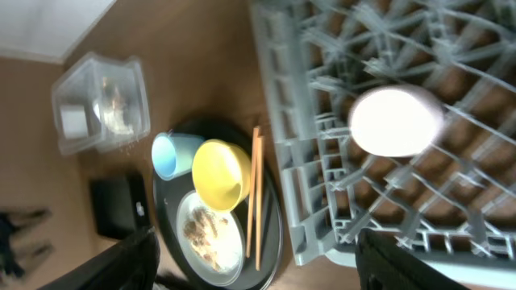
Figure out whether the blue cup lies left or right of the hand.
left

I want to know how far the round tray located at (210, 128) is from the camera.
0.497 m

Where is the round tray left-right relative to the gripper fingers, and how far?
left by 0.088 m

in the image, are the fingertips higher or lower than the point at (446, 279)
higher

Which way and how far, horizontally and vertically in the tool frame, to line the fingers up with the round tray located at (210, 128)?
left by 0.088 m, down by 0.108 m

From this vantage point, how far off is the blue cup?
0.443 m

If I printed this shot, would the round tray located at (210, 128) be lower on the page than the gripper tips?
no

